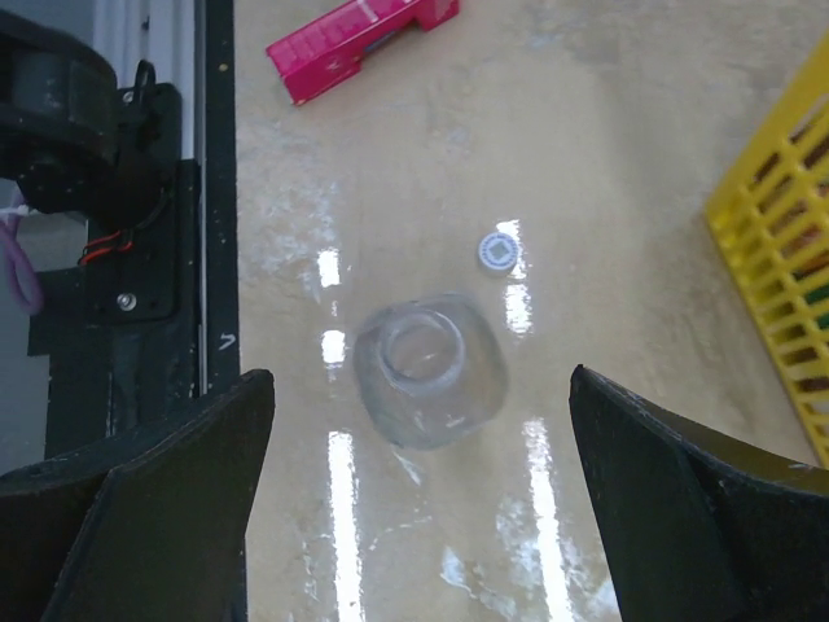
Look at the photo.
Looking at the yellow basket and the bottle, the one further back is the yellow basket.
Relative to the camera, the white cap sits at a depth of 0.368 m.
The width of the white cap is 0.028 m.
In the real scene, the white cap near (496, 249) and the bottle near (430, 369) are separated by 0.204 m, point to point.
